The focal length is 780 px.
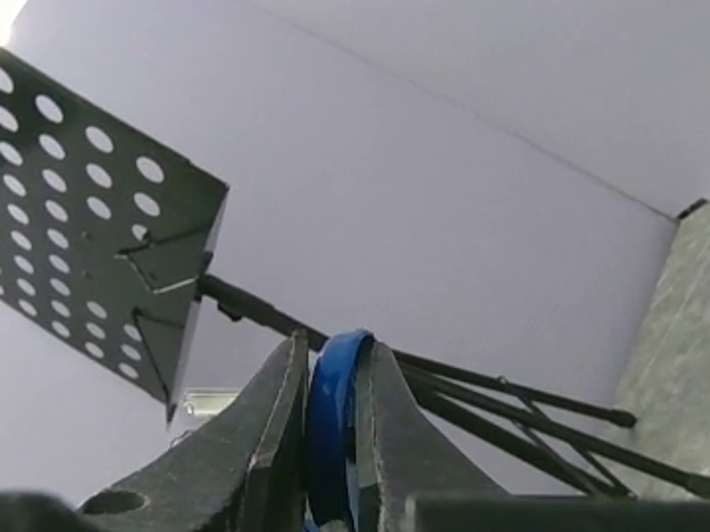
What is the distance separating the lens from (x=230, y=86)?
3.295 feet

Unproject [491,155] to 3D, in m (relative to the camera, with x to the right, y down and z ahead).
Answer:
(0.178, -0.145, 1.016)

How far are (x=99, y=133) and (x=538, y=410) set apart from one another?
50.0cm

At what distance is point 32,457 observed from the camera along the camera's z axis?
2.714 feet

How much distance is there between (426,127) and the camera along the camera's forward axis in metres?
1.016

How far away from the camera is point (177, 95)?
0.994 m

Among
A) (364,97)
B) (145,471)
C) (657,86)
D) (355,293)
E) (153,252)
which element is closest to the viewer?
(145,471)

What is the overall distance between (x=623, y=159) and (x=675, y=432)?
39.2 cm

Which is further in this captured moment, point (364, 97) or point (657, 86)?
point (364, 97)

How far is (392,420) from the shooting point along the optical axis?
10.1cm

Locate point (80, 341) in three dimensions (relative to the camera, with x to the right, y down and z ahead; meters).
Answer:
(-0.287, 0.078, 0.818)

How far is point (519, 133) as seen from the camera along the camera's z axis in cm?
103.0

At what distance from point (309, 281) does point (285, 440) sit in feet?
2.763

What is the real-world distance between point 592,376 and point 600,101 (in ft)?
1.074

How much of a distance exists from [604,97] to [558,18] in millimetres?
122

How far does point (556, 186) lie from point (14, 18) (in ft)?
2.428

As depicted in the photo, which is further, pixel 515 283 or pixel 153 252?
pixel 515 283

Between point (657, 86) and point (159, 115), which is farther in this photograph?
point (159, 115)

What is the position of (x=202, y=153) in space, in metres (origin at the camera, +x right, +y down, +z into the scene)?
(-0.190, -0.141, 0.975)

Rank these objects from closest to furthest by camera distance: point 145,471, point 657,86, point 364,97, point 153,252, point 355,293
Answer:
1. point 145,471
2. point 153,252
3. point 657,86
4. point 355,293
5. point 364,97

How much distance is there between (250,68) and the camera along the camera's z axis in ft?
3.327

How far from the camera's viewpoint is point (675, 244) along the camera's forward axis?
38.00 inches

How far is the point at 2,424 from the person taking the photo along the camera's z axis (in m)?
0.835
